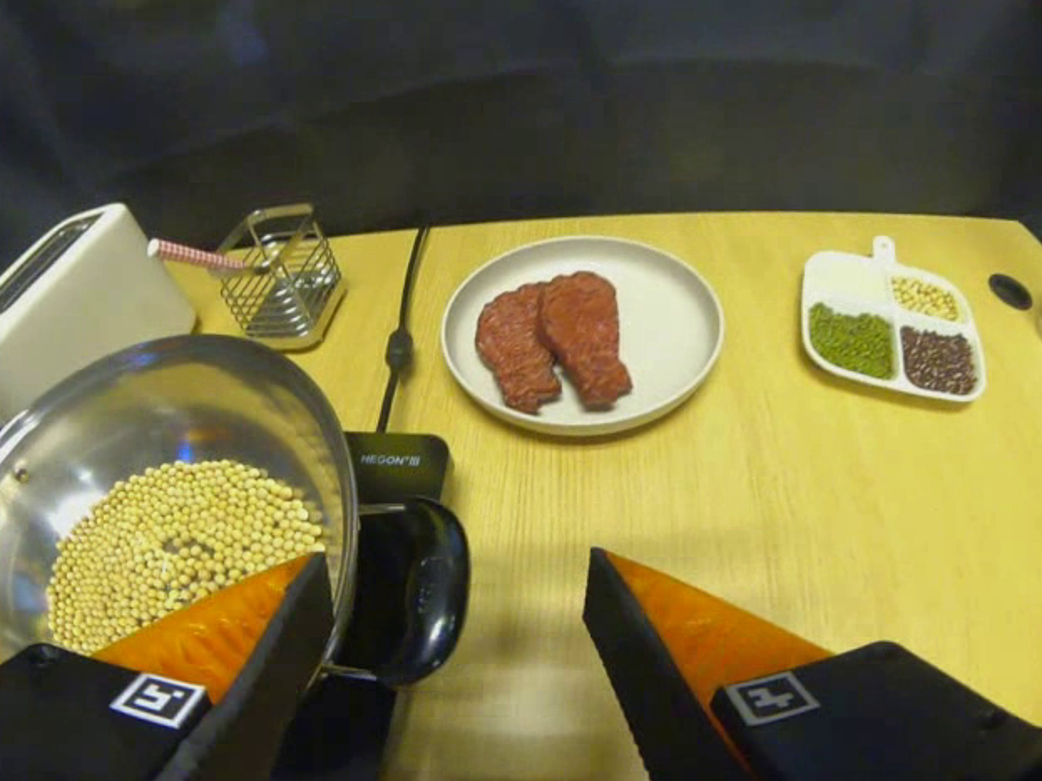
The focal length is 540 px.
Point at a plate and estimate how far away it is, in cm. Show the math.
Pixel: (668, 298)
Edge pixels: (442, 336), (721, 336)
Size in the image = 721 - 442 = 279 px
Physical size ≈ 20.7 cm
Depth = focal length * physical size / size in the image = 540 * 20.7 / 279 = 40.1 cm
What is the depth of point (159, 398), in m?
0.28
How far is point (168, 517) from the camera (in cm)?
24.9
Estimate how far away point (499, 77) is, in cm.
45.5
